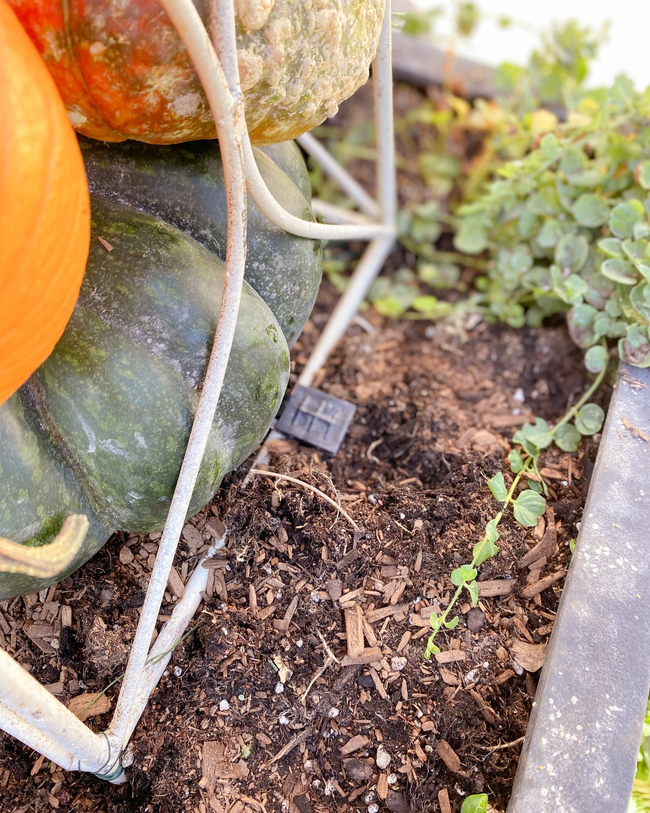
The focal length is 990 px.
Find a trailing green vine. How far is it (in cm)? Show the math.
Position in the image: (527, 498)
Edge pixels: (424, 656), (604, 356)
Size in pixels = sqrt((604 - 424)^2 + (656 - 356)^2) = 350 px
Physical size ≈ 20.0 cm
Depth = focal length * physical size / size in pixels = 990 * 20.0 / 350 = 56.6 cm
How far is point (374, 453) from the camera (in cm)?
60.2
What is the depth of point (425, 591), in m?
0.521
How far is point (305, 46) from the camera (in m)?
0.442
